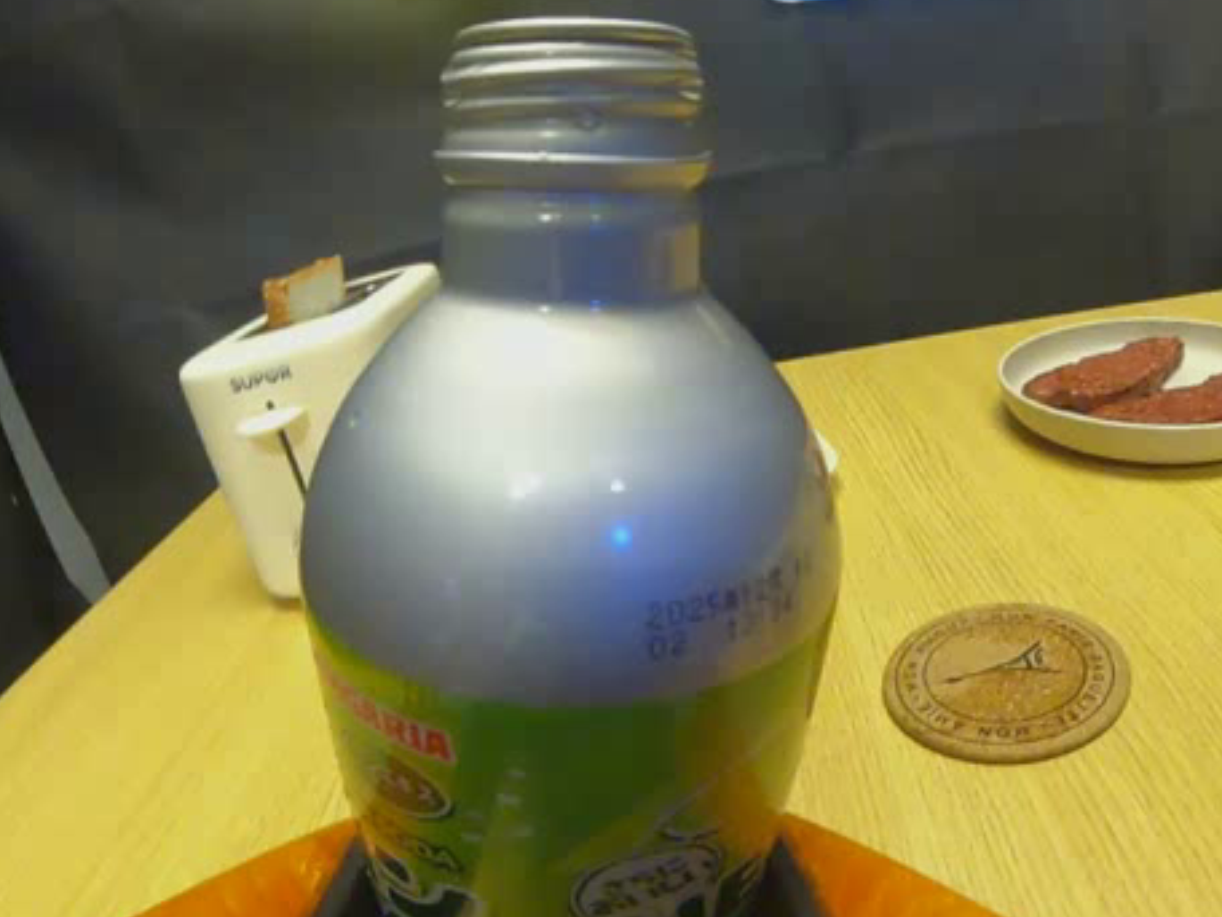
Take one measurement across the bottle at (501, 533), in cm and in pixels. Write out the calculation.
True size ~ 5.8 cm
Edges: (308, 481), (831, 624)
Size in pixels = sqrt((831 - 308)**2 + (624 - 481)**2) = 542 px
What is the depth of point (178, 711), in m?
0.388
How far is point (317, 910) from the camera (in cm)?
10.9
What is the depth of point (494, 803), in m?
0.088
